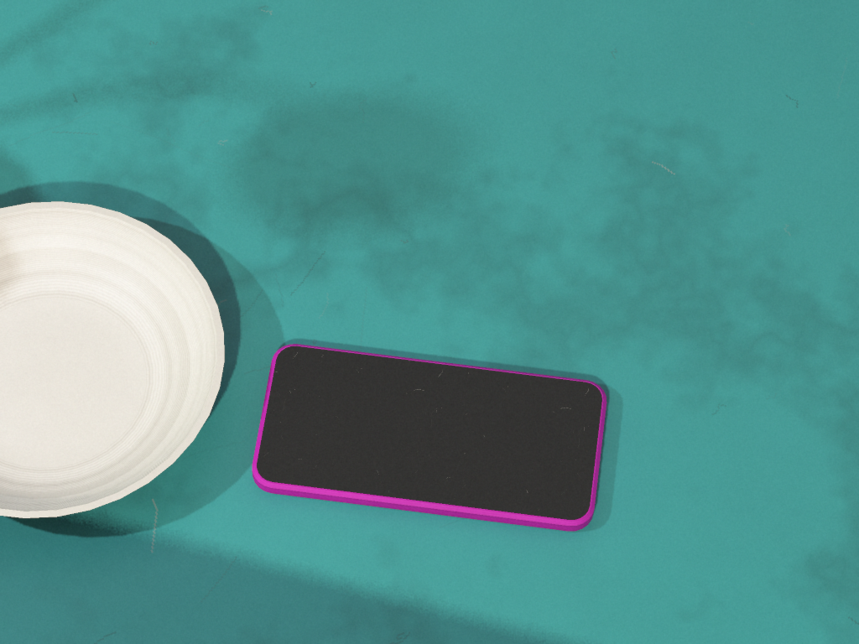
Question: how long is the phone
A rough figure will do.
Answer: 142 millimetres

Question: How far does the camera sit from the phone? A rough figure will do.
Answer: 1137 millimetres

